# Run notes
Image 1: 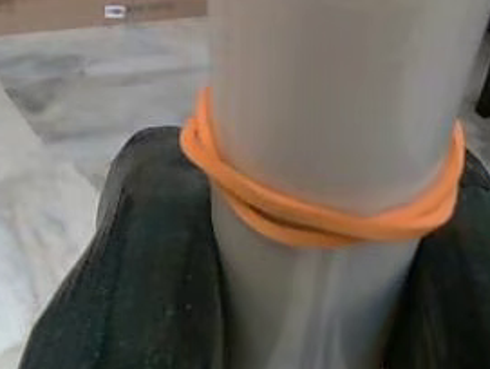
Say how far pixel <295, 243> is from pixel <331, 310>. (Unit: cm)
1.1 centimetres

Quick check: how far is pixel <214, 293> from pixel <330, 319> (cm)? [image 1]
1.3 centimetres

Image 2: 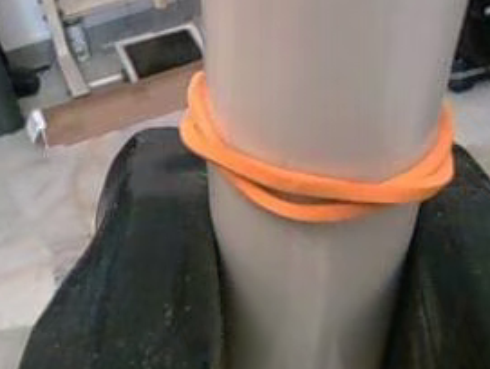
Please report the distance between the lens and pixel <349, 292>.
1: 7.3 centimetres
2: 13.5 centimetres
1: 7.3 centimetres

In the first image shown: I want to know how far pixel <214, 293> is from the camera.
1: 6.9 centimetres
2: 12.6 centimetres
1: 6.9 centimetres

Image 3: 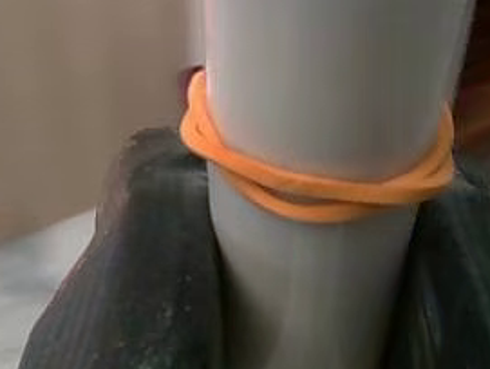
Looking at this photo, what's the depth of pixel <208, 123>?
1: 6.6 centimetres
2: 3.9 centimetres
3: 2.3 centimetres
1: 6.6 centimetres

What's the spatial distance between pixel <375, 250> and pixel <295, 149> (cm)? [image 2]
1.5 centimetres

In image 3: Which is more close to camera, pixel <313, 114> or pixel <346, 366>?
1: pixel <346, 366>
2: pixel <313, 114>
2: pixel <313, 114>

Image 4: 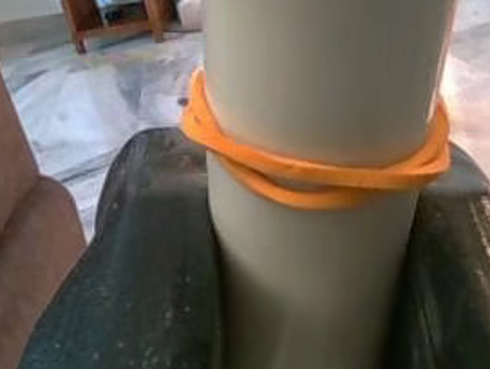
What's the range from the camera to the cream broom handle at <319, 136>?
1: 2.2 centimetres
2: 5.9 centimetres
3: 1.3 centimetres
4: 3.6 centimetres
2: 5.9 centimetres

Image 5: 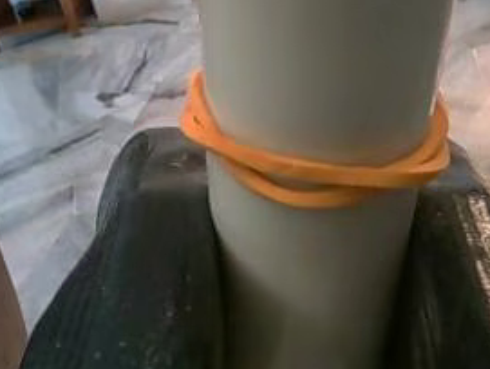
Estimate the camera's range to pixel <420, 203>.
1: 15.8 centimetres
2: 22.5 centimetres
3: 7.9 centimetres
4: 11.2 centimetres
3: 7.9 centimetres

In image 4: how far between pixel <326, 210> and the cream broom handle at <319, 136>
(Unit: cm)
0.7 centimetres

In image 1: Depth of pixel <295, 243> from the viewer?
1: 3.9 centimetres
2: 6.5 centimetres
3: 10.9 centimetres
2: 6.5 centimetres

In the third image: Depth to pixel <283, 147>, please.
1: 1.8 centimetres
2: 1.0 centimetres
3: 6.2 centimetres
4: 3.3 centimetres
3: 6.2 centimetres

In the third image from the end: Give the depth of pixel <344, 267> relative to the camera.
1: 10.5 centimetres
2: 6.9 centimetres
2: 6.9 centimetres

